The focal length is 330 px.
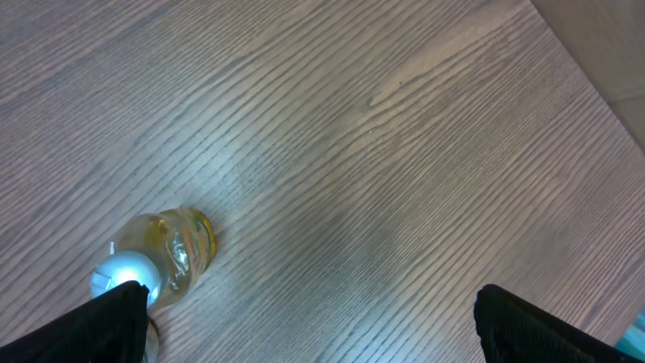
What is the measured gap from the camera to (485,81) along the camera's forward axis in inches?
15.12

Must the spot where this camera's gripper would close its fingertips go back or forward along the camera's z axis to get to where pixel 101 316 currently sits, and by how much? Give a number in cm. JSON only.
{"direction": "back", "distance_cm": 2.0}

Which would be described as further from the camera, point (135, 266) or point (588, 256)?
point (588, 256)

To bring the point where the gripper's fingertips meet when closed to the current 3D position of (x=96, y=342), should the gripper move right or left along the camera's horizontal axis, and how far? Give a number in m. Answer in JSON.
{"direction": "left", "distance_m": 0.050}

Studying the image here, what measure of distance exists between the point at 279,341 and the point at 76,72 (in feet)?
1.062

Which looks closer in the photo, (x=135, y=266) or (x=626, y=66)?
(x=135, y=266)

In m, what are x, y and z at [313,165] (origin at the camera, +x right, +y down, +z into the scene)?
(-0.006, -0.015, 0.341)

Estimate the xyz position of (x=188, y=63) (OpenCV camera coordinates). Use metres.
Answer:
(-0.130, -0.117, 0.323)

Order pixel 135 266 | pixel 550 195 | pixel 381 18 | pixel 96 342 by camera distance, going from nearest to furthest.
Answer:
pixel 96 342 < pixel 135 266 < pixel 381 18 < pixel 550 195

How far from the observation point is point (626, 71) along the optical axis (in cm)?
37.5

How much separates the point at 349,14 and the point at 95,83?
0.266m

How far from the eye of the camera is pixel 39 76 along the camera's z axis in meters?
0.298

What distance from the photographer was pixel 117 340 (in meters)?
0.081

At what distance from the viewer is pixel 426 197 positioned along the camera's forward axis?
1.188 feet

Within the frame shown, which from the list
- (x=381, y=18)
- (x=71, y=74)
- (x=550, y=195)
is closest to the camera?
(x=71, y=74)

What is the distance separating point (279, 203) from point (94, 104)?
19.8 cm

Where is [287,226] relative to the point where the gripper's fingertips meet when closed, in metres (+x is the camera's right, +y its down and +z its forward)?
(-0.032, 0.012, 0.237)

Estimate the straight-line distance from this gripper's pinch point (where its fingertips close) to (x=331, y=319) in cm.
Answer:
26.4

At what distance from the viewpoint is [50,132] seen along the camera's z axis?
0.975ft

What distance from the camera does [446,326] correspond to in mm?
358

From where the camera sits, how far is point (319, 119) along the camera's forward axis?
1.130 ft

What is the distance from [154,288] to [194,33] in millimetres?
264

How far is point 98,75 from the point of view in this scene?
30.7cm

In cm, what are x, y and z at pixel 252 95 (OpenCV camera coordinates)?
(-6.8, -8.7, 33.3)

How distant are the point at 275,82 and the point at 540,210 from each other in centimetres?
34.3

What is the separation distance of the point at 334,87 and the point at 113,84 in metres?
0.216
